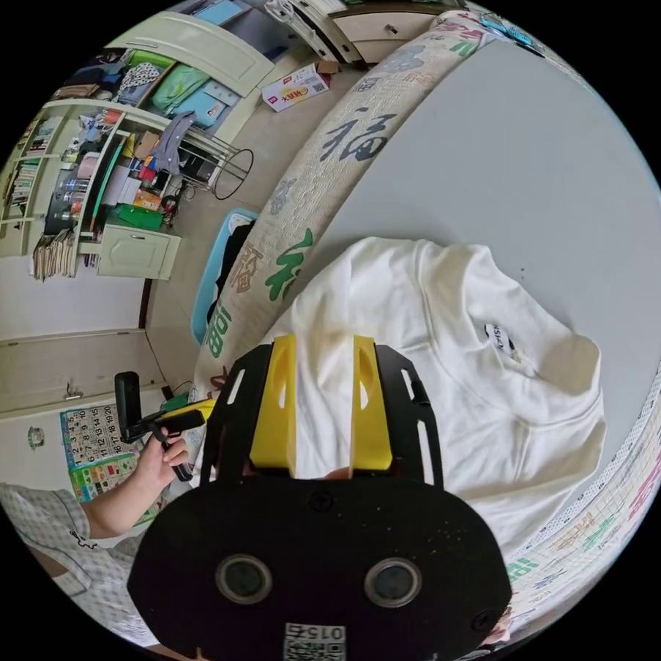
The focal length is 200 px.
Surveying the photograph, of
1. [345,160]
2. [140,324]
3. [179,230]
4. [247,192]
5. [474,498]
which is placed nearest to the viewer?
[474,498]

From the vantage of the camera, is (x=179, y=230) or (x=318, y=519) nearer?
(x=318, y=519)

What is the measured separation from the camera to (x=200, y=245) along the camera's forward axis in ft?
3.988

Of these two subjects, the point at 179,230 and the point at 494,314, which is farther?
the point at 179,230

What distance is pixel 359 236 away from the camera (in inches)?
7.76

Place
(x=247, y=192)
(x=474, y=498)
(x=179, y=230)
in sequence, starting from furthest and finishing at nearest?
(x=179, y=230) > (x=247, y=192) > (x=474, y=498)

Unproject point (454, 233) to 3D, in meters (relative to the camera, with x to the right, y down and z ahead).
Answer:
(0.109, -0.087, 0.154)

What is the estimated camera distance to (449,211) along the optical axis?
0.505 feet

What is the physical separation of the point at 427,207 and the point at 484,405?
0.184m

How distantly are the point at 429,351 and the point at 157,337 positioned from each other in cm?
245.4

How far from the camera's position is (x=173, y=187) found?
1332 millimetres

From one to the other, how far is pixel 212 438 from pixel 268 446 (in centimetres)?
2.2

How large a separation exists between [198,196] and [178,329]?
3.601ft

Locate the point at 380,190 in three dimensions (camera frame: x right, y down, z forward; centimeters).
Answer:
(5.2, -14.5, 18.5)

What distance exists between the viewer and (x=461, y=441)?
14.8cm

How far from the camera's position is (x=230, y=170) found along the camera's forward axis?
107.7cm

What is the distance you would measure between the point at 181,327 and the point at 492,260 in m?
1.780

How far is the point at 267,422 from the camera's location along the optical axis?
2.68 inches

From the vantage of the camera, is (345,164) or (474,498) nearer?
(474,498)

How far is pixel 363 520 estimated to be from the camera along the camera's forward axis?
0.122 ft

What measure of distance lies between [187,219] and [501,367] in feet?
6.733

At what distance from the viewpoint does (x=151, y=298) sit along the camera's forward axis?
181.5cm

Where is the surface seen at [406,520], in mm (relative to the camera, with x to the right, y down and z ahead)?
(20, 48, 36)
